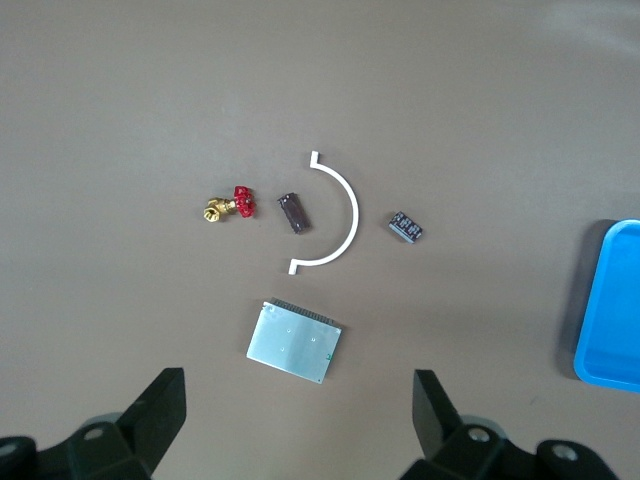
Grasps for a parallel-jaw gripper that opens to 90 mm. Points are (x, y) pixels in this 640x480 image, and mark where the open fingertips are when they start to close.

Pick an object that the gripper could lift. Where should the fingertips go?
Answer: [[240, 227], [251, 174]]

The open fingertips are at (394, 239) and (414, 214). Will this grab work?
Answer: Yes

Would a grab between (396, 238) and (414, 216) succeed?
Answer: Yes

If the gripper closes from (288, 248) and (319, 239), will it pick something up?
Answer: No

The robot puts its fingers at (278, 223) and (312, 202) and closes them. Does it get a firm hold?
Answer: Yes

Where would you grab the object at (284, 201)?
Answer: [[283, 219], [307, 206]]

